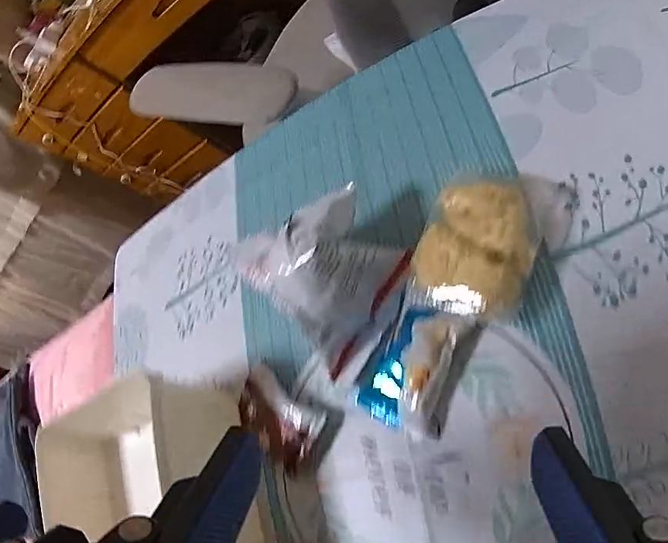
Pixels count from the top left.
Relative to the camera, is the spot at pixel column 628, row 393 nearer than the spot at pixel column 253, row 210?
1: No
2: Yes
2: Yes

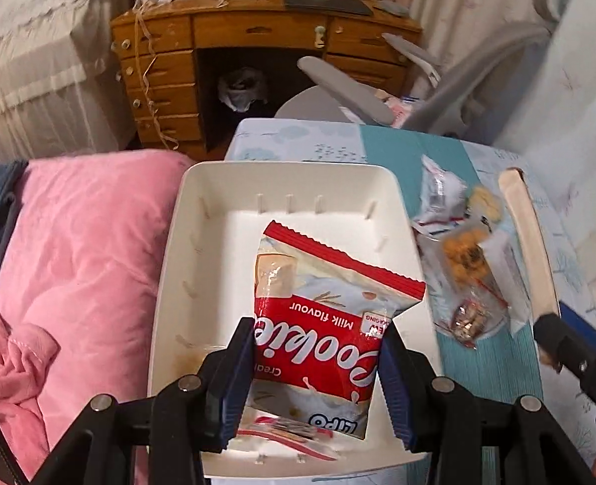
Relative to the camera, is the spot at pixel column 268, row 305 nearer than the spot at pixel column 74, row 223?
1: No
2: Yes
2: Yes

